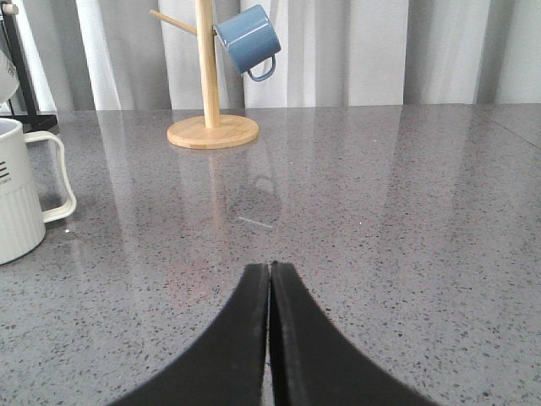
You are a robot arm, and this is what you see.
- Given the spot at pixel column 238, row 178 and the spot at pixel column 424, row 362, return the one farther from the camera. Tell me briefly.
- The spot at pixel column 238, row 178 is further.
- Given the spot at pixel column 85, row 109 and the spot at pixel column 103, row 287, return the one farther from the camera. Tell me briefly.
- The spot at pixel column 85, row 109 is further.
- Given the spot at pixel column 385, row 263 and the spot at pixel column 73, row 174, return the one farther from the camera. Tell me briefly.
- The spot at pixel column 73, row 174 is further.
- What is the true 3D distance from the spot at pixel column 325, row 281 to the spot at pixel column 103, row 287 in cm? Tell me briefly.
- 15.4 cm or so.
